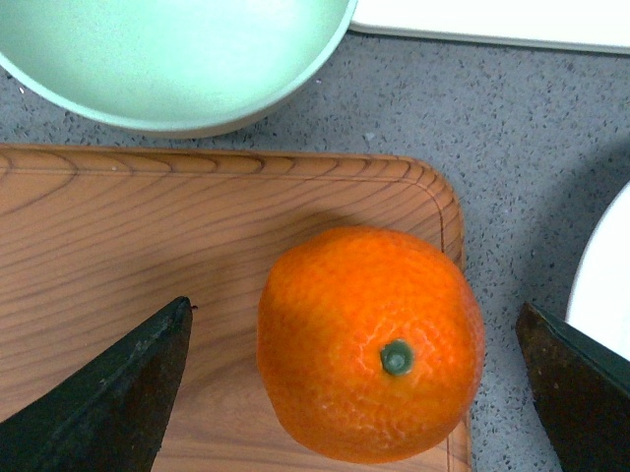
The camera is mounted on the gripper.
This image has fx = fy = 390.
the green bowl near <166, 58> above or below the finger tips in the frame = above
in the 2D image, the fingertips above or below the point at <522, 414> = above
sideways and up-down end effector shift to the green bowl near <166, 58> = left: 0.075 m, up: 0.051 m
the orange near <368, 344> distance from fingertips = 0.009 m
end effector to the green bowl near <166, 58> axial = 0.111 m
